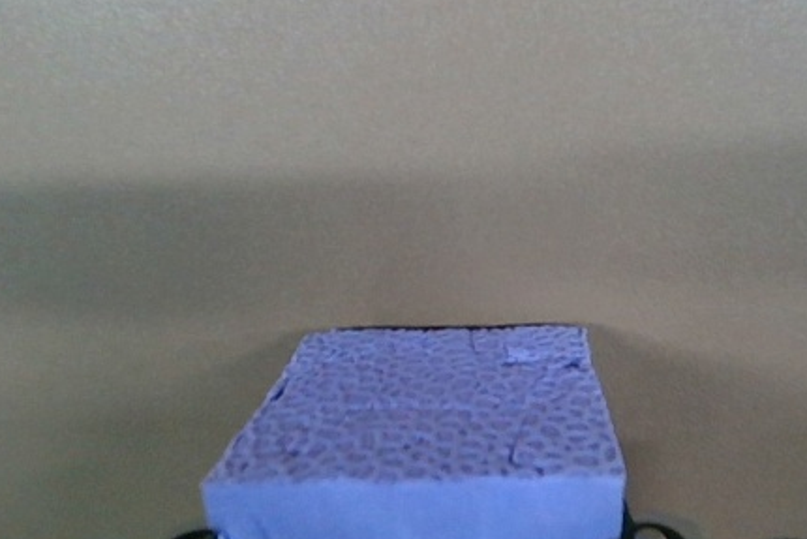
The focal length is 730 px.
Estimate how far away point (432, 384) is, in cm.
14.2
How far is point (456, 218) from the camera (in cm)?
16.2
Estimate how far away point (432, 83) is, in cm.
15.7
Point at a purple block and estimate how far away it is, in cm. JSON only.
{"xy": [440, 451], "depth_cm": 11.8}
